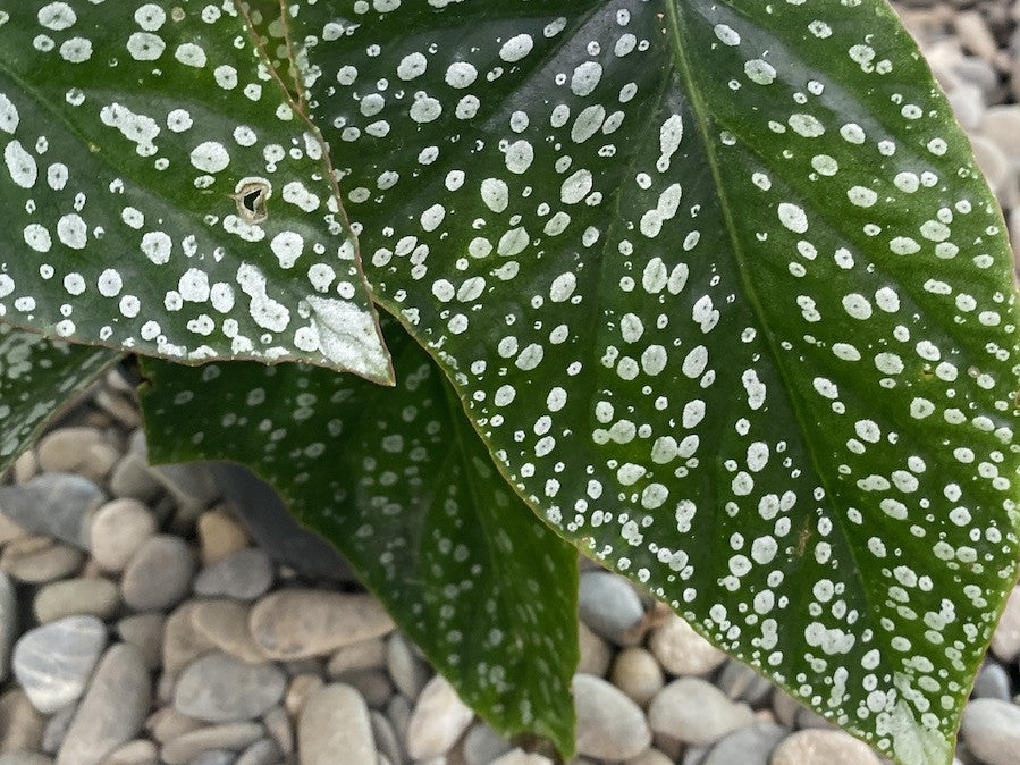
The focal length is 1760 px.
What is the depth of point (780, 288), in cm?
26.7
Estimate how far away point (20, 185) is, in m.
0.238
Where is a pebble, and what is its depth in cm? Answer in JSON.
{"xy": [315, 622], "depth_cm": 36.1}
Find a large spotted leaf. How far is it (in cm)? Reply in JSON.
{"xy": [398, 514], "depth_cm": 32.9}
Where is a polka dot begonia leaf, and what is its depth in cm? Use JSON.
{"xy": [649, 173], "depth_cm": 26.5}
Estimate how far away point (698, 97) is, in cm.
26.5
